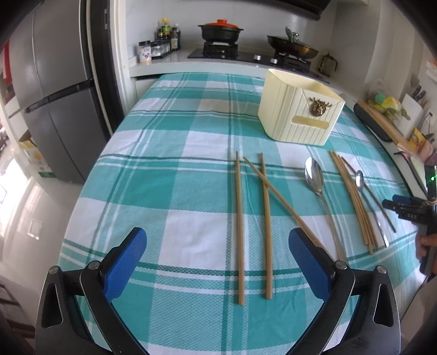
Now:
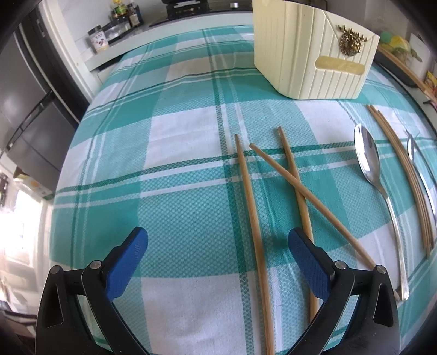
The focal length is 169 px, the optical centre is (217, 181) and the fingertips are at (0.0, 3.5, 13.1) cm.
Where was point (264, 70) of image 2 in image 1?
[262, 119]
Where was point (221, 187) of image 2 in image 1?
[224, 173]
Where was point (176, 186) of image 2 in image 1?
[200, 168]
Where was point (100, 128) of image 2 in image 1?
[149, 126]
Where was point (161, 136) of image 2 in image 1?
[193, 143]
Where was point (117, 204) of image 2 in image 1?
[159, 171]
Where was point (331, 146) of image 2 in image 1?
[290, 168]
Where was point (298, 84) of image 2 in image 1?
[279, 132]
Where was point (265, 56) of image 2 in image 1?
[264, 110]
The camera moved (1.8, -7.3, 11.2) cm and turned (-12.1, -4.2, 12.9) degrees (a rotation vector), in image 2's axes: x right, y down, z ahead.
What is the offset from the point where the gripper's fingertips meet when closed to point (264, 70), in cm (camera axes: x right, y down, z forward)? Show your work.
In image 1: (262, 119)
Lens distortion: too large to triangulate
Depth ≈ 19.3 cm
Right of the camera ≈ 6.7 cm
Down from the camera ≈ -15.5 cm
From the fingertips = (right, down, depth) − fingertips = (6.7, -15.5, 19.3) − (0.0, 3.5, 13.1) = (6.7, -19.0, 6.2) cm
Between the fingers? no
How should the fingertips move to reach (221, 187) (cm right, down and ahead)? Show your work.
In image 1: (224, 173)
Lens distortion: small
Corrected for the turn = (224, 173) rotated by (12.1, 4.2, -12.9) degrees = (231, 134)
Disparity in y = 134 − 187 = -53 px
Pixels from centre = 134 − 181 = -47 px
Depth = (focal length × move down − pixels from centre × move ahead) ÷ disparity = (169 × (-7.3) − (-47) × 11.2) ÷ (-53) = (-1233.7 − (-526.4)) ÷ (-53) = -707.3 ÷ (-53) = 13.3 cm
Right of the camera = (x − centre x) × depth ÷ focal length = (221 − 217) × 13.3 ÷ 169 = 0.3 cm
Down from the camera = (y − centre y) × depth ÷ focal length = (187 − 181) × 13.3 ÷ 169 = 0.5 cm
From the fingertips = (right, down, depth) − fingertips = (0.3, 0.5, 13.3) − (0.0, 3.5, 13.1) = (0.3, -3.0, 0.2) cm
Between the fingers? no
